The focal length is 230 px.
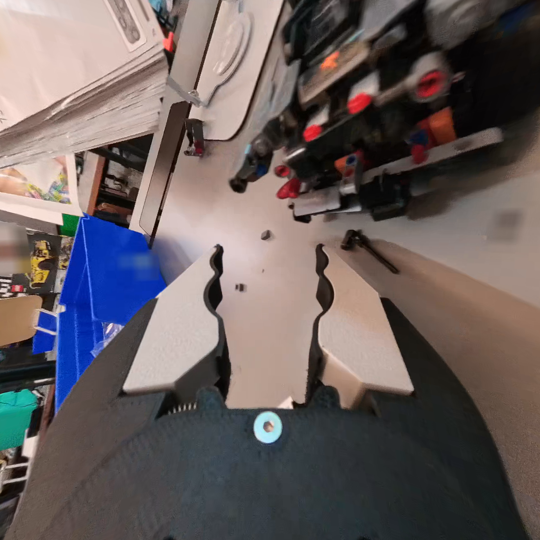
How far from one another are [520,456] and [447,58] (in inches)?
6.69

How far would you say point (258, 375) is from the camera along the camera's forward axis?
207 millimetres

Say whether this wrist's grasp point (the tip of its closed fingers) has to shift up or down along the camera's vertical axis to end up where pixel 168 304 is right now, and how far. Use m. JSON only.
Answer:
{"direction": "down", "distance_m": 0.029}

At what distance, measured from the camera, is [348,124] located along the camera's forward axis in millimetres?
71

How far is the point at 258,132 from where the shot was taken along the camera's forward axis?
0.296ft

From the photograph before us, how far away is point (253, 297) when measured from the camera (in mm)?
225

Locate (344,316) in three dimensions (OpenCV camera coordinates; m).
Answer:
(0.027, 0.017, 0.082)

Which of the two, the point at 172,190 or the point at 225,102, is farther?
the point at 172,190

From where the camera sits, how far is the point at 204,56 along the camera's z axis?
0.38m

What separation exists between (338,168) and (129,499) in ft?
0.47

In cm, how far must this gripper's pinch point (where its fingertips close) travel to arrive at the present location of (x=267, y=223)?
8.0

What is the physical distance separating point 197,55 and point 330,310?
514 mm

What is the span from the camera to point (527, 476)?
96 mm

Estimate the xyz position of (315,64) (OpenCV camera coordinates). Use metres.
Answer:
(0.016, -0.071, 0.079)

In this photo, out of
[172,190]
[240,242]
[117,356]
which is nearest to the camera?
[117,356]

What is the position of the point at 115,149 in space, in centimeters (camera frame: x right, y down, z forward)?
(-82.2, -63.9, 120.5)

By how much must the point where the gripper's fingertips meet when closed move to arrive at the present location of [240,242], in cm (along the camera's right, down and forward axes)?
(-3.3, -1.5, 9.8)

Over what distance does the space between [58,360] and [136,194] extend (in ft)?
8.19

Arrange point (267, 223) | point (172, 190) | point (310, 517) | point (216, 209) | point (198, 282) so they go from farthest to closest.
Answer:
point (172, 190) → point (216, 209) → point (267, 223) → point (198, 282) → point (310, 517)

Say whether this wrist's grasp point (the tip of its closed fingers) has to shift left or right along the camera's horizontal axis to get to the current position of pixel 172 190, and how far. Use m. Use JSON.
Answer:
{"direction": "left", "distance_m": 0.171}

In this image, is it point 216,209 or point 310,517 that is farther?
point 216,209

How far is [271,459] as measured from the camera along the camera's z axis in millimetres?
45

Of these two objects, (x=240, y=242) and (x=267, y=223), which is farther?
(x=240, y=242)

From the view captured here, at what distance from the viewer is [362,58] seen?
65 millimetres

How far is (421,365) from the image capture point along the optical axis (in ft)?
0.22

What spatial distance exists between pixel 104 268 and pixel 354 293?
1.096 ft

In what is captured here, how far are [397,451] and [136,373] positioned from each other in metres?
0.07
